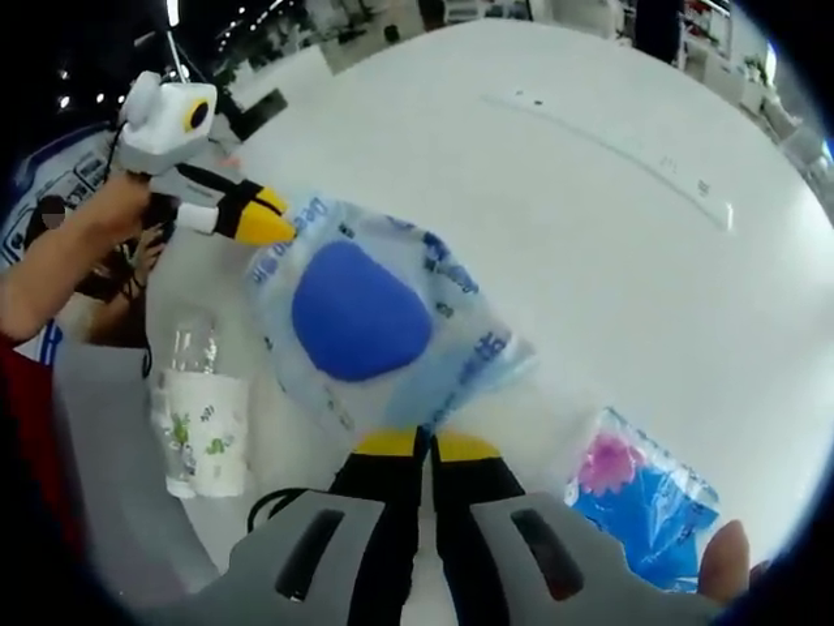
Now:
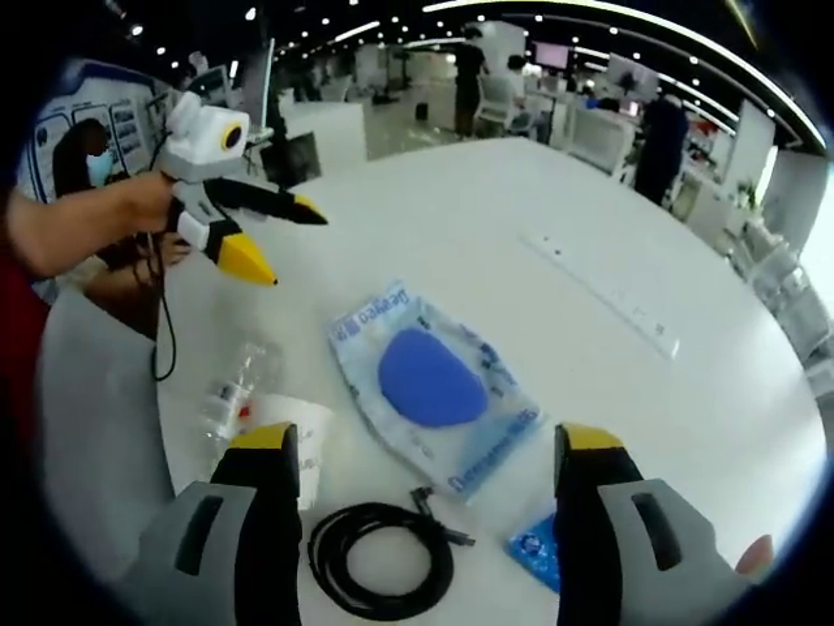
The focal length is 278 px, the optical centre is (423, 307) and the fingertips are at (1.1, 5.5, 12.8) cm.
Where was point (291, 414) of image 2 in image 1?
[193, 393]
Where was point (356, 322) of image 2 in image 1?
[272, 257]
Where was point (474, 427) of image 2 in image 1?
[412, 372]
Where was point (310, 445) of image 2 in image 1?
[214, 423]
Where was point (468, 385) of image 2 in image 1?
[402, 307]
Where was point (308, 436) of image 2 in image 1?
[207, 413]
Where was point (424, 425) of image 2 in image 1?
[346, 380]
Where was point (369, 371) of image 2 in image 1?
[283, 314]
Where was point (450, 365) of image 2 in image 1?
[377, 283]
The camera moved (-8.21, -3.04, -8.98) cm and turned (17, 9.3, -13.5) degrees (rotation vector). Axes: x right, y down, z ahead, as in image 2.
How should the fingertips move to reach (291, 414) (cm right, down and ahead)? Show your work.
Same point in image 1: (193, 393)
Lens distortion: too large to triangulate
Estimated depth: about 16.7 cm
Right of the camera: about -9.2 cm
Down from the camera: about 7.4 cm
From the fingertips = (right, down, depth) - fingertips = (-9.2, 7.4, 16.7) - (1.1, 5.5, 12.8) = (-10.3, 1.9, 3.9) cm
Between the fingers? no
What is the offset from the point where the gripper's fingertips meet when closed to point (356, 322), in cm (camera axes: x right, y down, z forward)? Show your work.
Same point in image 1: (272, 257)
Lens distortion: too large to triangulate
Estimated depth: about 28.0 cm
Right of the camera: about -6.9 cm
Down from the camera: about 1.5 cm
From the fingertips = (right, down, depth) - fingertips = (-6.9, 1.5, 28.0) - (1.1, 5.5, 12.8) = (-8.0, -4.0, 15.2) cm
Between the fingers? no
